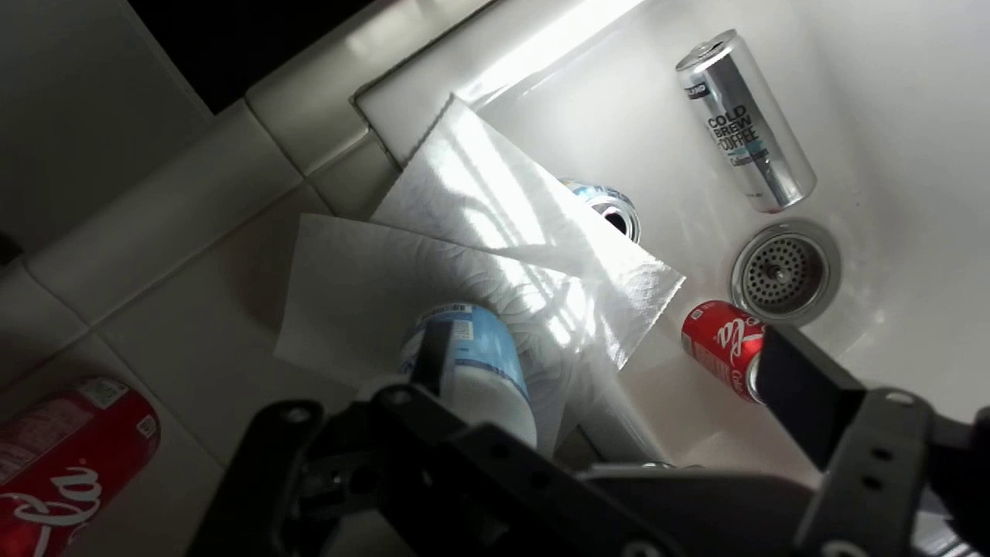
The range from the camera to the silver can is 47.5cm.
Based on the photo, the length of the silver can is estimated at 16.5cm.
